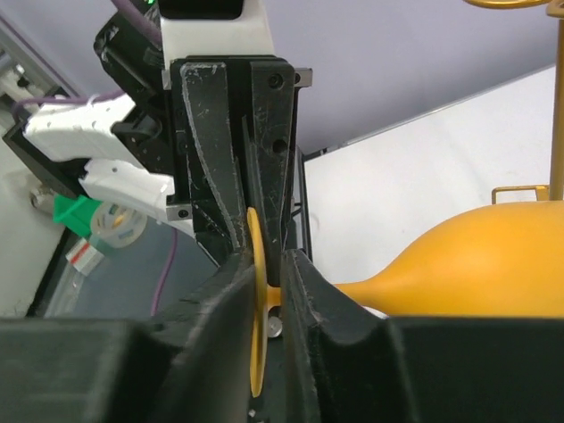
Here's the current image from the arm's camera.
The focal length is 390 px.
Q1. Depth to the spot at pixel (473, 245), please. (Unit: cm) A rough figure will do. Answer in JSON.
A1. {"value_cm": 14}

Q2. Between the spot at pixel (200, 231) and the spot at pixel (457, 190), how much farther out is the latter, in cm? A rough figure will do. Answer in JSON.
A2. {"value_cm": 31}

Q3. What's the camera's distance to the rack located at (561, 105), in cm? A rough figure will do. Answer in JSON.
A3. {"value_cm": 25}

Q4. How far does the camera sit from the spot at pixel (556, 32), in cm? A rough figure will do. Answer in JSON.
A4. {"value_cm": 61}

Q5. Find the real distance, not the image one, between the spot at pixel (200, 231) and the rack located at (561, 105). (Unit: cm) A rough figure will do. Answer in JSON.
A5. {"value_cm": 25}

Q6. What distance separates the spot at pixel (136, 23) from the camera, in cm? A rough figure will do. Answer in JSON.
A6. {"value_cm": 23}

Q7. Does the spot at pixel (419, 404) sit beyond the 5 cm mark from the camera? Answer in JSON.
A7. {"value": false}

